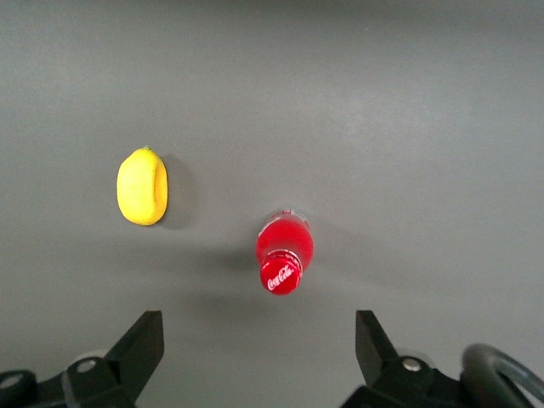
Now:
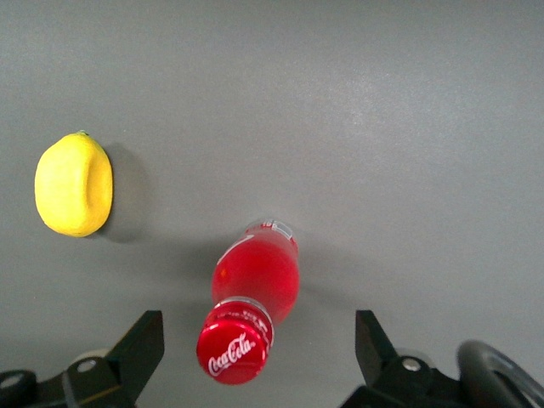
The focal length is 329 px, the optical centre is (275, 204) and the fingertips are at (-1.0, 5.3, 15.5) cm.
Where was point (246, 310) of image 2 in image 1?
[287, 254]
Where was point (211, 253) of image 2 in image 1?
[244, 236]
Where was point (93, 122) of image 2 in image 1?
[151, 139]
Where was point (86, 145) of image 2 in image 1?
[151, 157]
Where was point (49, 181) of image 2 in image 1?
[127, 184]
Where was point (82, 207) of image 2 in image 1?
[151, 203]
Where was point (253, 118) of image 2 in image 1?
[272, 132]
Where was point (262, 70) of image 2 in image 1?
[278, 95]
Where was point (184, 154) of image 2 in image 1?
[220, 160]
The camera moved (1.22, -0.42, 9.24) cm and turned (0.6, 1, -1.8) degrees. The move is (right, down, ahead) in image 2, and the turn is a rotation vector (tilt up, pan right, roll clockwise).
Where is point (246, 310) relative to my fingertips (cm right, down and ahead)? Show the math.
In image 1: (287, 254)
Lens distortion: small
Without the rotation = (287, 254) rotated by (-0.6, -1, 1.8) degrees = (280, 258)
Shift in y = 258 − 310 = -52 px
Pixels from centre = 258 − 204 = 54 px
Depth = (focal length × move down − pixels from centre × move ahead) / shift = (329 × (-0.42) − 54 × 9.24) / (-52) = (-138.18 − 498.96) / (-52) = -637.14 / (-52) = 12.3 cm
Right of the camera = (x − centre x) × depth / focal length = (246 − 275) × 12.3 / 329 = -1.1 cm
Down from the camera = (y − centre y) × depth / focal length = (310 − 204) × 12.3 / 329 = 4.0 cm
From the fingertips = (right, down, depth) − fingertips = (-1.1, 4.0, 12.3) − (-1.0, 5.3, 15.5) = (-0.1, -1.3, -3.2) cm
Between the fingers? maybe
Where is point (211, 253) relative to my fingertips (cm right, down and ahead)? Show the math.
In image 1: (244, 236)
Lens distortion: small
Without the rotation = (244, 236) rotated by (-0.6, -1, 1.8) degrees = (237, 238)
Shift in x = 237 − 211 = 26 px
Pixels from centre = 237 − 275 = -38 px
Depth = (focal length × move right − pixels from centre × move ahead) / shift = (329 × 1.22 − (-38) × 9.24) / 26 = (401.38 − (-351.12)) / 26 = 752.5 / 26 = 28.9 cm
Right of the camera = (x − centre x) × depth / focal length = (211 − 275) × 28.9 / 329 = -5.6 cm
Down from the camera = (y − centre y) × depth / focal length = (253 − 204) × 28.9 / 329 = 4.3 cm
From the fingertips = (right, down, depth) − fingertips = (-5.6, 4.3, 28.9) − (-1.0, 5.3, 15.5) = (-4.6, -1.0, 13.4) cm
Between the fingers? no
